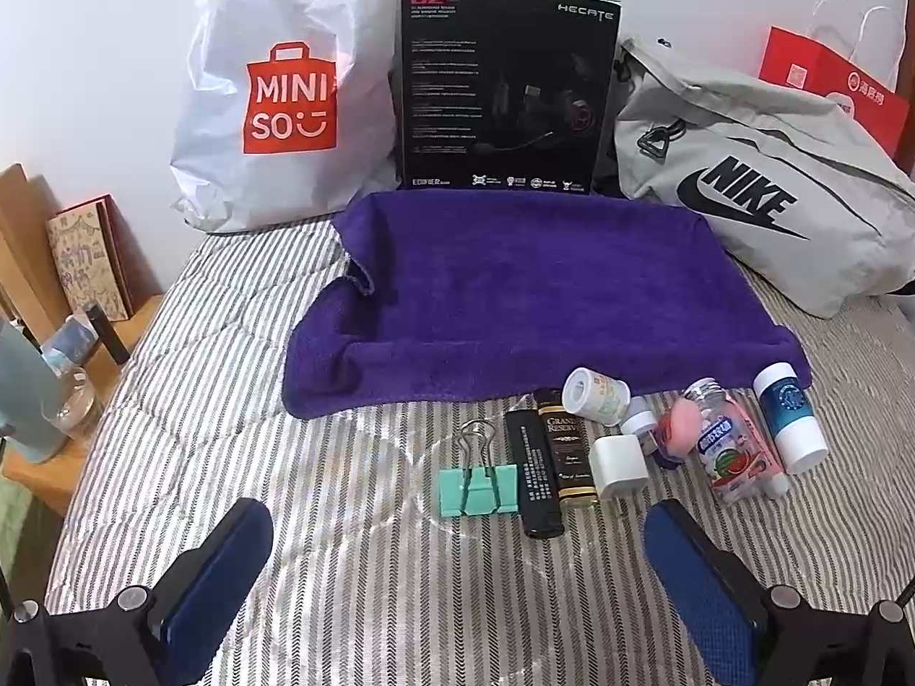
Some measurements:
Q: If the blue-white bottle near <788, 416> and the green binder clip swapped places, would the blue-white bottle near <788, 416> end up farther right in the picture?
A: no
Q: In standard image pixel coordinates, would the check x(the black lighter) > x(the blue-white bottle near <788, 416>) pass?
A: no
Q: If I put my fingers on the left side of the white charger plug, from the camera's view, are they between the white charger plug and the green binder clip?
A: yes
